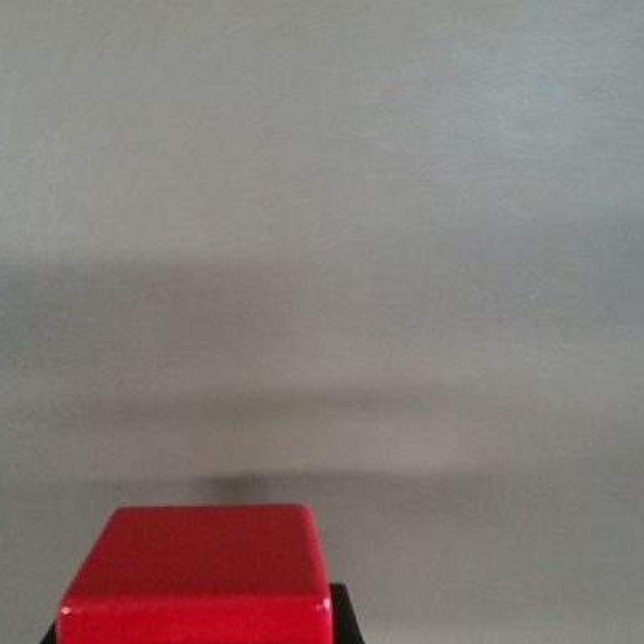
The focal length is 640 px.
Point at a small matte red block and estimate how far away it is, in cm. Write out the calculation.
Pixel: (192, 624)
Opposite edges: (57, 634), (331, 634)
Apparent size = 331 - 57 = 274 px
True size ~ 5.0 cm
Distance = focal length * true size / apparent size = 640 * 5.0 / 274 = 11.7 cm
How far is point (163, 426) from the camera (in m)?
0.182
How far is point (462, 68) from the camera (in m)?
0.156
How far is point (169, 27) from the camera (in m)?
0.155
